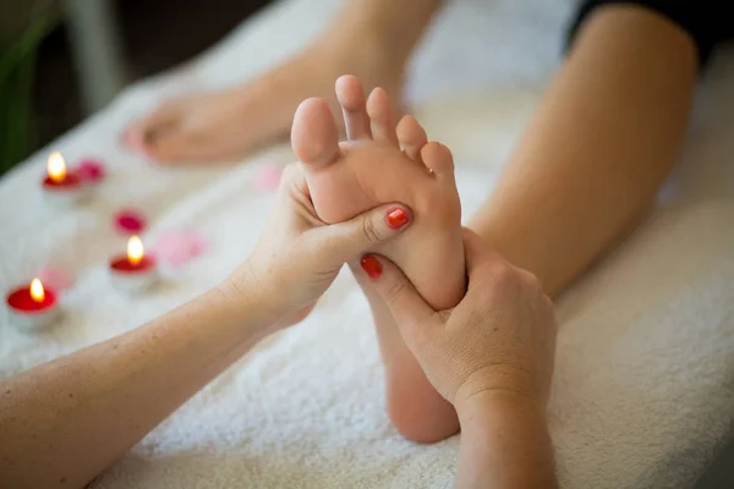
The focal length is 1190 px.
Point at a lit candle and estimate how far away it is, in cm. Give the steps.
Location: (133, 268)
Edges: (131, 291), (136, 236)
Span in pixels = √((136 - 131)² + (291 - 236)²) = 55 px
Actual span ≈ 4.0 cm
Depth = focal length × actual span / span in pixels = 1190 × 4.0 / 55 = 86.5 cm
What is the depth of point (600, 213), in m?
0.808
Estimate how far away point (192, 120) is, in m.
1.024
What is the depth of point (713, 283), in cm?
79.7
